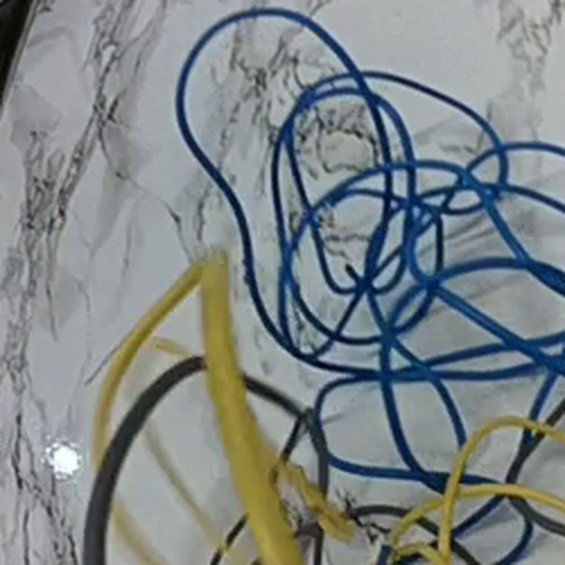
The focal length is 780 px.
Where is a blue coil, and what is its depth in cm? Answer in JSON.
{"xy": [403, 274], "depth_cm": 19.6}
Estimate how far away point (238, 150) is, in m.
0.26
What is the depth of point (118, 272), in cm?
26.6
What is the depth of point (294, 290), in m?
0.21
